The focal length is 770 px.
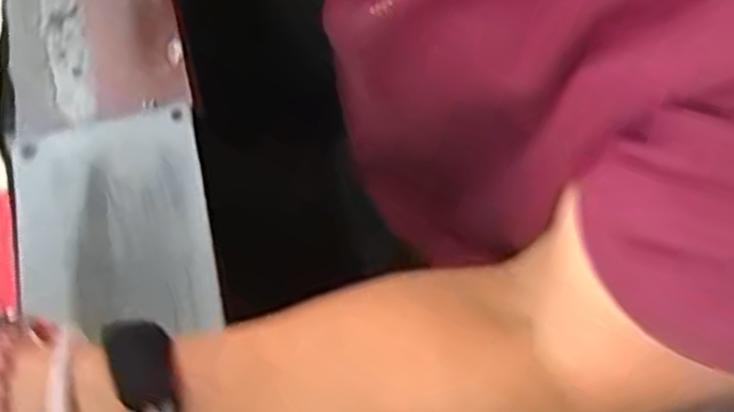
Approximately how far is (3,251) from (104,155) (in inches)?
2.69

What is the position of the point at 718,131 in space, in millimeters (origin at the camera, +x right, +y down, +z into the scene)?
(76, -17, 173)

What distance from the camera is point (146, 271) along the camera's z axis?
14.12 inches

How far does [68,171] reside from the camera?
1.239ft

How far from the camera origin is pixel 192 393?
0.266 m

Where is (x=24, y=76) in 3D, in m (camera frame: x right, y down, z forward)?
(-0.187, -0.070, 0.404)

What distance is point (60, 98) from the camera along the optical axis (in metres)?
0.401

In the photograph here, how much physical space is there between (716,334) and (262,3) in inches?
17.84

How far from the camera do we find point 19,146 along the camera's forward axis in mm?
387

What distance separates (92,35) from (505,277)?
0.862ft

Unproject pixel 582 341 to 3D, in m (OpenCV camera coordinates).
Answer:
(0.066, 0.042, 0.251)

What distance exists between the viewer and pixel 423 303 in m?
0.309

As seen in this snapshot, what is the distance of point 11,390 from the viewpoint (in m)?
0.258

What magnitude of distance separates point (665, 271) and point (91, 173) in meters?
0.277

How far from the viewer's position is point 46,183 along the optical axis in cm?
37.9

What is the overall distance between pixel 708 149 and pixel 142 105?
29.6cm

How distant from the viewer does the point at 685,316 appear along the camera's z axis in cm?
20.3

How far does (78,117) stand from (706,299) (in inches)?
12.41
